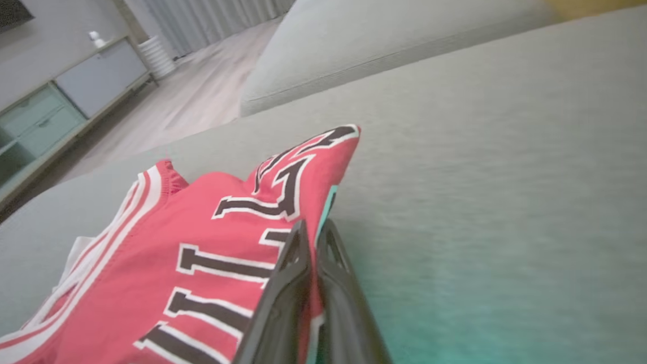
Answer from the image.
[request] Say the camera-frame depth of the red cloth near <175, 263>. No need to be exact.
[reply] Approximately 0.12 m.
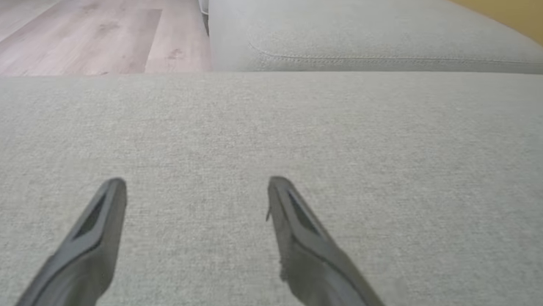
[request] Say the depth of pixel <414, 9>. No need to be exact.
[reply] Approximately 0.77 m.
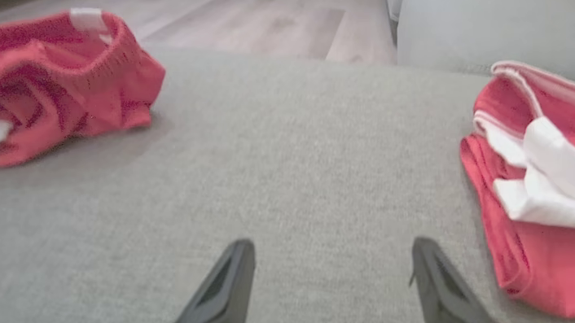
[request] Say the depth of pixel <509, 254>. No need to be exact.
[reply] Approximately 0.16 m.
